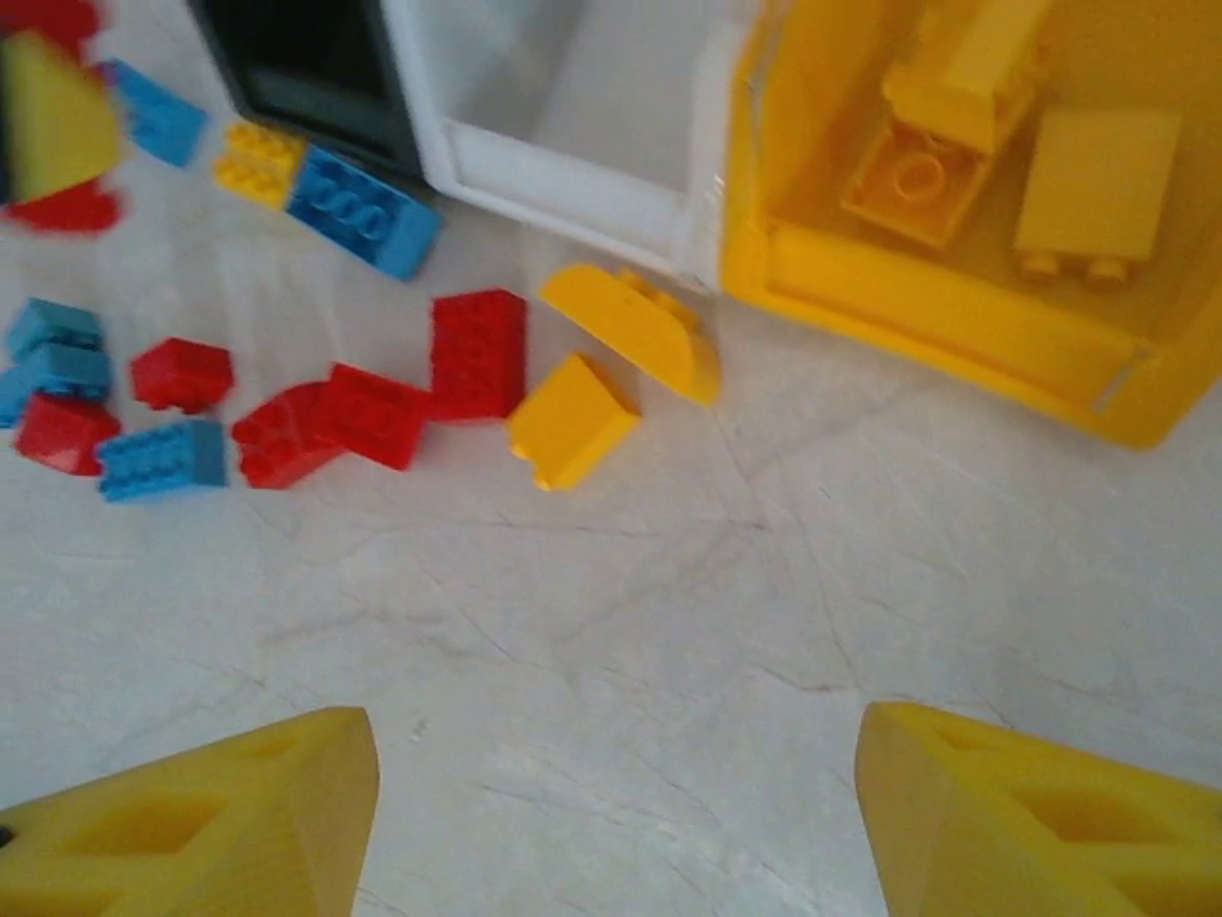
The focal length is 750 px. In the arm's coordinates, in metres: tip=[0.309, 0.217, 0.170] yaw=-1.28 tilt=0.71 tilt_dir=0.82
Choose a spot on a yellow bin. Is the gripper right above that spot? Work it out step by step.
Yellow bin: pixel (917, 316)
Going straight down, the gripper lands at: (812, 633)
Offset right in the image ~ 0.038 m
Offset up in the image ~ 0.085 m
Image right, in the arm's axes = (cos(yaw), sin(yaw)) = (cos(-1.28), sin(-1.28)) = (0.287, -0.958)
Image up, in the arm's axes = (-sin(yaw), cos(yaw)) = (0.958, 0.287)
Move = offset right * image right + offset up * image up = 0.038 * (0.287, -0.958) + 0.085 * (0.958, 0.287) = (0.092, -0.012) m
Goal = tip + move = (0.309, 0.217) + (0.092, -0.012) = (0.401, 0.205) m
Length of the move = sqrt(0.092**2 + (-0.012)**2) = 0.093 m
Lined up (within 0.02 m)? 0.093 >= 0.02, so no
